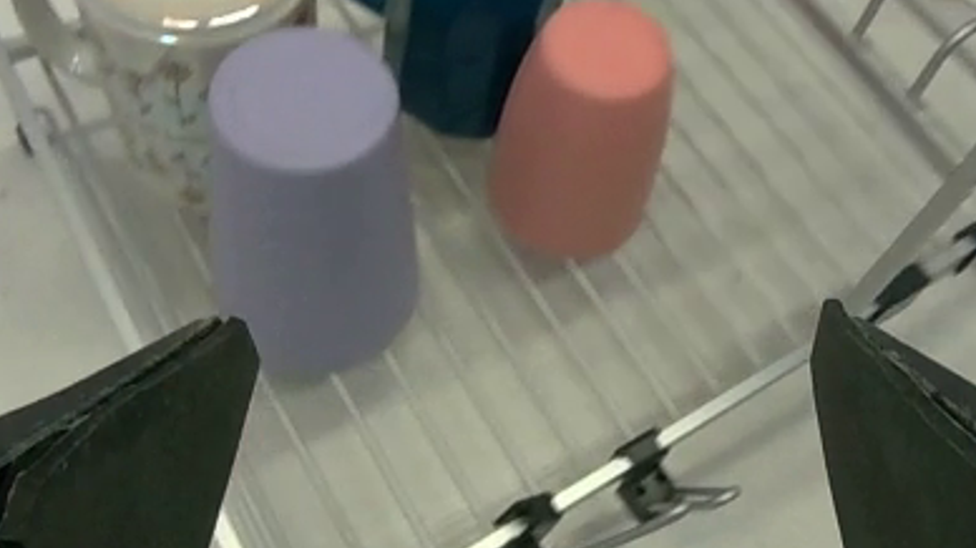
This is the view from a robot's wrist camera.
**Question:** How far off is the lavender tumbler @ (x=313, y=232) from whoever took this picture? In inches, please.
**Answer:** 12.8 inches.

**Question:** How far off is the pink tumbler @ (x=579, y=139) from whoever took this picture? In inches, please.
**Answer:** 15.2 inches.

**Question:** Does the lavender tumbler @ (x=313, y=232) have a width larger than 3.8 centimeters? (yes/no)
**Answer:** Yes.

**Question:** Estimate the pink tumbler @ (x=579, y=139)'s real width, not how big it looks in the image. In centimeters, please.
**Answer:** 6.5 centimeters.

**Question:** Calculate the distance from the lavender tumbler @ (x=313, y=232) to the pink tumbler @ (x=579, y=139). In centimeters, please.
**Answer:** 11.3 centimeters.

